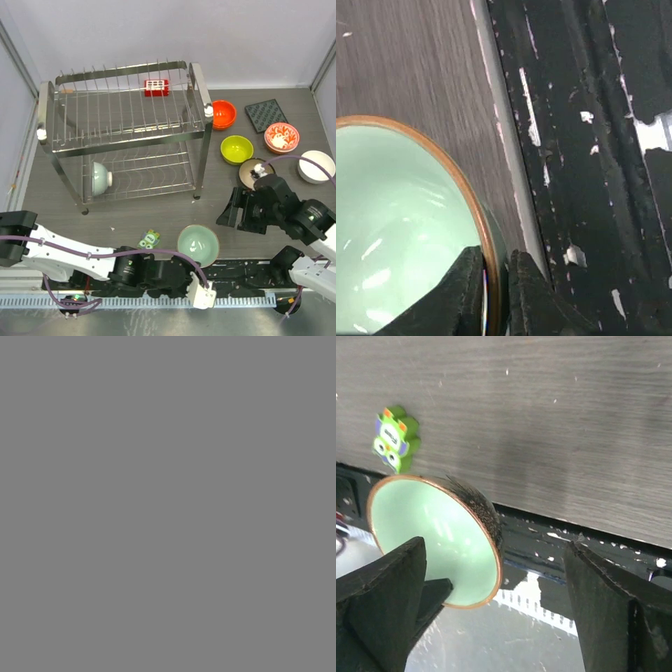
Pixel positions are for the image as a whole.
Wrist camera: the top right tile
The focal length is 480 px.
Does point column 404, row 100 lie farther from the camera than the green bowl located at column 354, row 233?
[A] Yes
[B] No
A
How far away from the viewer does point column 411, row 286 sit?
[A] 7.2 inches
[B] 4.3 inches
A
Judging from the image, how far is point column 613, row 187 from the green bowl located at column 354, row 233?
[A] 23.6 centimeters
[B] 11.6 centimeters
B
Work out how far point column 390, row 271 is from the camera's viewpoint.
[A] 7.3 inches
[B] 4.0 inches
A
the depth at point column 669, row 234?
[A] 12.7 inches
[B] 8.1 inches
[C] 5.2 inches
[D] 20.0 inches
B
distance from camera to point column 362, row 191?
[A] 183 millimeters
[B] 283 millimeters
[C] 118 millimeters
A
